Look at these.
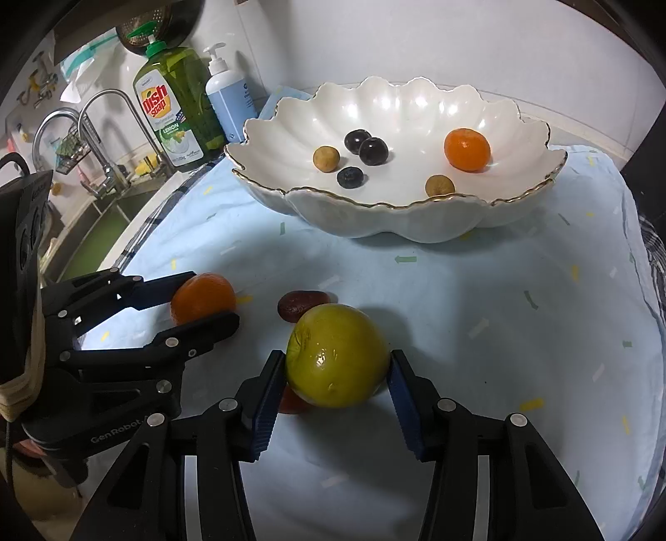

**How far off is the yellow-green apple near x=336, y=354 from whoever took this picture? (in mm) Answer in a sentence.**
The depth of the yellow-green apple near x=336, y=354 is 94 millimetres.

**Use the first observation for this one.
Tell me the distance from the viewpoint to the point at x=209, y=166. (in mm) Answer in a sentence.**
Along the camera's viewing axis, the point at x=209, y=166 is 300 millimetres out.

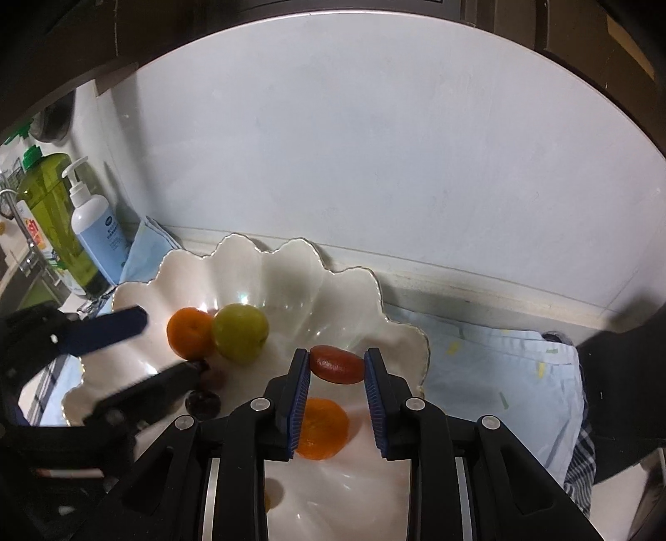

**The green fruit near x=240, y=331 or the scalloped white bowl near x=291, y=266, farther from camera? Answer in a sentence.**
Comparing the green fruit near x=240, y=331 with the scalloped white bowl near x=291, y=266, the object at greater depth is the scalloped white bowl.

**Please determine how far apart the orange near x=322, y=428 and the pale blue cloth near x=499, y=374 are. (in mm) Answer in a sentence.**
The real-world distance between the orange near x=322, y=428 and the pale blue cloth near x=499, y=374 is approximately 160 millimetres.

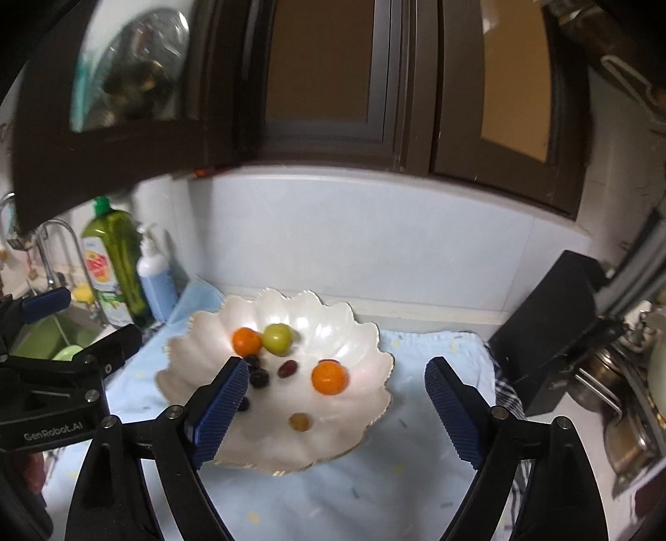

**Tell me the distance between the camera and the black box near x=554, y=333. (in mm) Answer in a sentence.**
The distance from the camera to the black box near x=554, y=333 is 231 millimetres.

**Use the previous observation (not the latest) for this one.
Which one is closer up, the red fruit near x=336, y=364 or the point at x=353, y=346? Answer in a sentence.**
Of the two, the red fruit near x=336, y=364 and the point at x=353, y=346, the one nearest the camera is the red fruit near x=336, y=364.

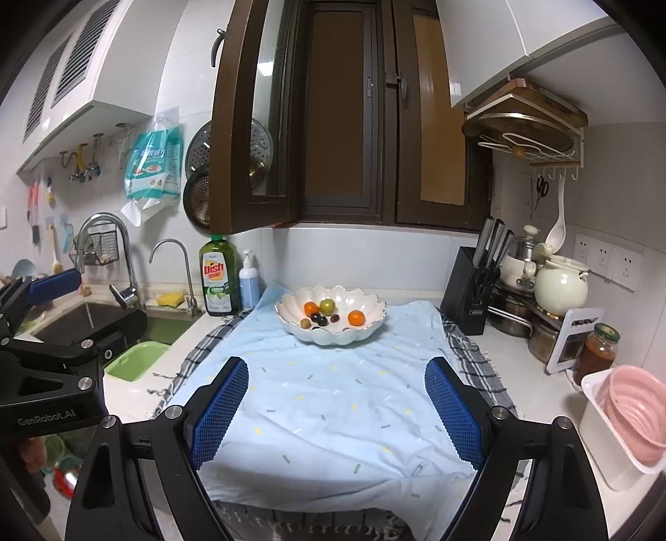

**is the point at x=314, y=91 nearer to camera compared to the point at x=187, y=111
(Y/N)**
N

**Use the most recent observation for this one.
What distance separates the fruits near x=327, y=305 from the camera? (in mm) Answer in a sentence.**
The fruits near x=327, y=305 lie at roughly 713 millimetres from the camera.

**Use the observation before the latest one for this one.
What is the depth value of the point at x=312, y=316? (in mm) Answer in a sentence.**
The distance between the lens and the point at x=312, y=316 is 390 millimetres.

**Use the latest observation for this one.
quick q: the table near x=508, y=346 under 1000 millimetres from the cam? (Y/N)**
Y

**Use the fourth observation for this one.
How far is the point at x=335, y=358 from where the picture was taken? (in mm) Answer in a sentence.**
The point at x=335, y=358 appears at a camera distance of 538 millimetres.

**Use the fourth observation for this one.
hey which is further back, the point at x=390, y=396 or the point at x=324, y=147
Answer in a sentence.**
Of the point at x=390, y=396 and the point at x=324, y=147, the more distant from the viewpoint is the point at x=324, y=147.

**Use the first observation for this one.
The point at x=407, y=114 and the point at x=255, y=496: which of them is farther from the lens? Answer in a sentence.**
Of the point at x=407, y=114 and the point at x=255, y=496, the one farther from the camera is the point at x=407, y=114.

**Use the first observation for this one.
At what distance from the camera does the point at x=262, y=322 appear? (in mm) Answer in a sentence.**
The point at x=262, y=322 lies at roughly 157 millimetres from the camera.

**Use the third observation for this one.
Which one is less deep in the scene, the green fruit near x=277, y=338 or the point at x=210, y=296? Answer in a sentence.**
Looking at the green fruit near x=277, y=338 and the point at x=210, y=296, what sits nearer the lens is the green fruit near x=277, y=338.

